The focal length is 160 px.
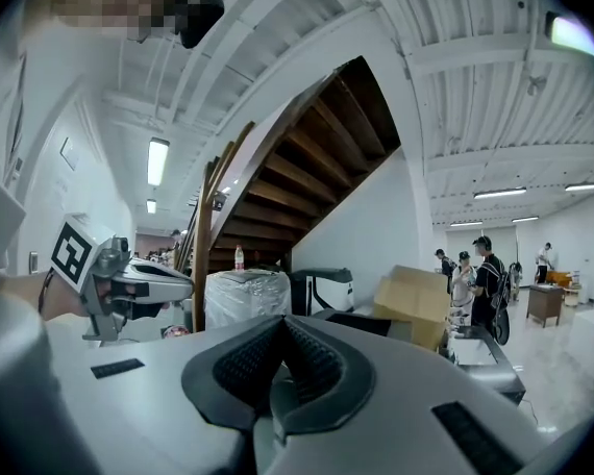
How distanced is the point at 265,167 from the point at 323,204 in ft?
3.556

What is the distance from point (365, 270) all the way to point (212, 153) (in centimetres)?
223.4

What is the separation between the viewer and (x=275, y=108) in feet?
3.291

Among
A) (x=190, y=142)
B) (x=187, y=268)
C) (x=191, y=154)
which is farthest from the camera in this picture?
(x=187, y=268)

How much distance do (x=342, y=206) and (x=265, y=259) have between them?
135.6cm

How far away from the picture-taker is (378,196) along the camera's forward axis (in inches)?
68.19

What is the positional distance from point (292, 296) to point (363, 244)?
3.394ft

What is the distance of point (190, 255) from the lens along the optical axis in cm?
210.4

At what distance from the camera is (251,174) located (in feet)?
3.751

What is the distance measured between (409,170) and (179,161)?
120.80 inches

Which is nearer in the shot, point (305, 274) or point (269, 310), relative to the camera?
point (269, 310)

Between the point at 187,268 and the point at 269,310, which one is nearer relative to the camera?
the point at 269,310

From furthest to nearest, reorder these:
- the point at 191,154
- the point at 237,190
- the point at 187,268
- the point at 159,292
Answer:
the point at 187,268, the point at 191,154, the point at 237,190, the point at 159,292

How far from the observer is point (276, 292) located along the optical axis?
1.119 meters

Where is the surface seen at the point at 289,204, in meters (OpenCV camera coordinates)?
(-0.081, -0.342, 1.616)

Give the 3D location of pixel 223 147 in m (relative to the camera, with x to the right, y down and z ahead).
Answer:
(-0.765, -0.951, 1.423)

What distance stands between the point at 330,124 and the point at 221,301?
1.588 meters

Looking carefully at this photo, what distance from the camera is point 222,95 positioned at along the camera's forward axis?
1.003m

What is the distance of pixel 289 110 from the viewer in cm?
92.1

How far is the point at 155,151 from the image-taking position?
1158 millimetres

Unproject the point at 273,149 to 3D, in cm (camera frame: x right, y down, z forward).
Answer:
(-16.3, -62.8, 102.6)

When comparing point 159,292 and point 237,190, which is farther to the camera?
point 237,190

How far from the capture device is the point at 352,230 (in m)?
1.911
